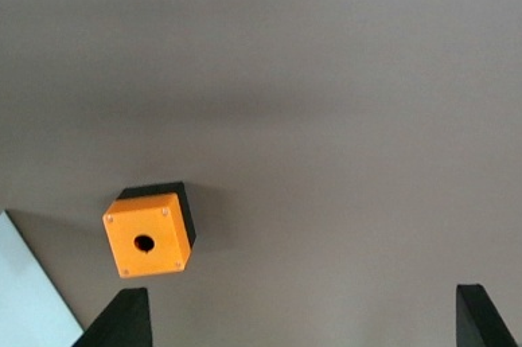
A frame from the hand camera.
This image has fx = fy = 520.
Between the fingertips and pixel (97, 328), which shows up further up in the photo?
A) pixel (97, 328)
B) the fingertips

B)

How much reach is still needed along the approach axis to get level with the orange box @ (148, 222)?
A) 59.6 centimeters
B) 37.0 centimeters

B)

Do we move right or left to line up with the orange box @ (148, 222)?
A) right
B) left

B)

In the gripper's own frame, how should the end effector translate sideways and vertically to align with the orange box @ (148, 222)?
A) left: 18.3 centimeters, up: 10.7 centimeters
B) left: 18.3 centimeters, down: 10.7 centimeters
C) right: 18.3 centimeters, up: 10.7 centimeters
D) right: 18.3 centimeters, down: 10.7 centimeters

B)

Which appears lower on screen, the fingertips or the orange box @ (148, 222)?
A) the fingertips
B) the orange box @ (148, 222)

A)

